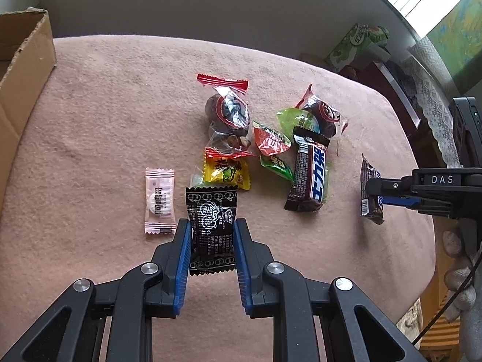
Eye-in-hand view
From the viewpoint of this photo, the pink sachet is 0.16 m away.
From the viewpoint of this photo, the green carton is 0.65 m away.
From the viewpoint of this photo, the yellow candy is 0.17 m away.
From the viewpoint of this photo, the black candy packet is 0.12 m away.
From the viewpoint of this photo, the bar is 0.19 m away.
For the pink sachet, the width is 0.02 m.
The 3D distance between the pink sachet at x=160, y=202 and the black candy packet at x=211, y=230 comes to 0.05 m.
